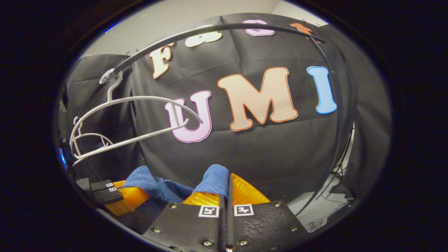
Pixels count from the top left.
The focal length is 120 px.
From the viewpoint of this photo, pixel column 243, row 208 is 2.5 in away.
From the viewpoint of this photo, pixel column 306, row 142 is 19.5 in away.
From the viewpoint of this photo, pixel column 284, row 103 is 19.0 in away.
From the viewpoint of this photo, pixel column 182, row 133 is 25.5 in away.
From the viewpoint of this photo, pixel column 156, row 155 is 27.9 in away.
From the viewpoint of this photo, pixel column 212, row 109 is 23.1 in away.
